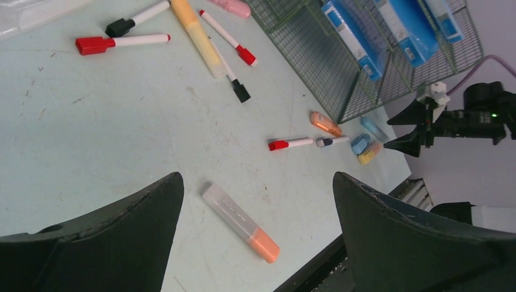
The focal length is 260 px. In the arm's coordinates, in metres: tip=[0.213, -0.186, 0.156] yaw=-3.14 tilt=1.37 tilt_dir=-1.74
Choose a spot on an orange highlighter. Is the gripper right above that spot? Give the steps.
Orange highlighter: pixel (215, 197)
Going straight down, the gripper lands at: (158, 215)
Offset right in the image ≈ 0.055 m
Offset up in the image ≈ 0.024 m
Image right, in the arm's axes = (cos(yaw), sin(yaw)) = (cos(-3.14), sin(-3.14)) = (-1.000, -0.002)
Image up, in the arm's axes = (-sin(yaw), cos(yaw)) = (0.002, -1.000)
Move = offset right · image right + offset up · image up = 0.055 · (-1.000, -0.002) + 0.024 · (0.002, -1.000) = (-0.055, -0.024) m
New position = tip + move = (0.213, -0.186) + (-0.055, -0.024) = (0.158, -0.210) m
Length of the move = √((-0.055)² + (-0.024)²) = 0.060 m
Lined up (within 0.02 m)? 0.060 ≥ 0.02, so no
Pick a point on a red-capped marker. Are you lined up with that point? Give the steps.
Red-capped marker: pixel (94, 45)
Going straight down, the gripper lands at: (158, 215)
Offset right in the image ≈ -0.095 m
Offset up in the image ≈ 0.153 m
Image right, in the arm's axes = (cos(yaw), sin(yaw)) = (cos(-3.14), sin(-3.14)) = (-1.000, -0.002)
Image up, in the arm's axes = (-sin(yaw), cos(yaw)) = (0.002, -1.000)
Move = offset right · image right + offset up · image up = -0.095 · (-1.000, -0.002) + 0.153 · (0.002, -1.000) = (0.095, -0.153) m
New position = tip + move = (0.213, -0.186) + (0.095, -0.153) = (0.308, -0.339) m
Length of the move = √(0.095² + (-0.153)²) = 0.180 m
Lined up (within 0.02 m)? 0.180 ≥ 0.02, so no
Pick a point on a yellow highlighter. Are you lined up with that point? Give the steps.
Yellow highlighter: pixel (183, 11)
Going straight down, the gripper lands at: (158, 215)
Offset right in the image ≈ -0.017 m (measured in the arm's xy plane; from this camera angle, the point appears right of the landing spot)
Offset up in the image ≈ 0.258 m
Image right, in the arm's axes = (cos(yaw), sin(yaw)) = (cos(-3.14), sin(-3.14)) = (-1.000, -0.002)
Image up, in the arm's axes = (-sin(yaw), cos(yaw)) = (0.002, -1.000)
Move = offset right · image right + offset up · image up = -0.017 · (-1.000, -0.002) + 0.258 · (0.002, -1.000) = (0.018, -0.258) m
New position = tip + move = (0.213, -0.186) + (0.018, -0.258) = (0.231, -0.444) m
Length of the move = √(0.018² + (-0.258)²) = 0.259 m
Lined up (within 0.02 m)? 0.259 ≥ 0.02, so no
